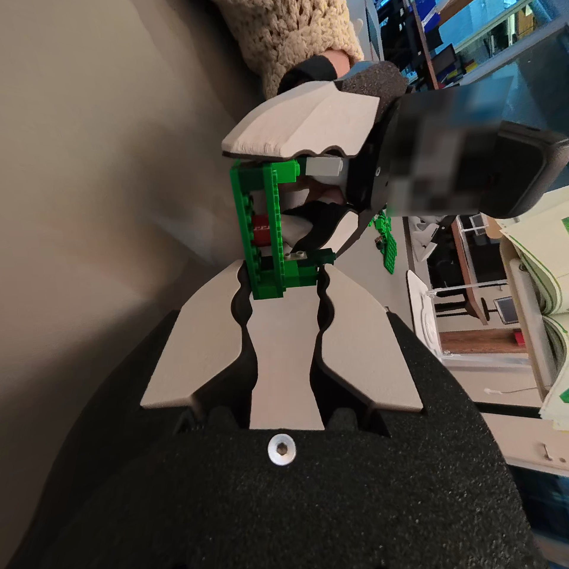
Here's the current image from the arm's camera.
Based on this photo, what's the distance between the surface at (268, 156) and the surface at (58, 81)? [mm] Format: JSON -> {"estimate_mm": 107}
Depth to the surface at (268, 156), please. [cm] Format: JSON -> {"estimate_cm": 9.4}
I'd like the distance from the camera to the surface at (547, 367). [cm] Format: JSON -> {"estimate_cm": 36.8}
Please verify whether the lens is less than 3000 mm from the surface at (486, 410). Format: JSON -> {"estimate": true}
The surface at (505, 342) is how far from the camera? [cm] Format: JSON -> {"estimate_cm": 193.9}
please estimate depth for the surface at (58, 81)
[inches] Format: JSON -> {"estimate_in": 4.3}
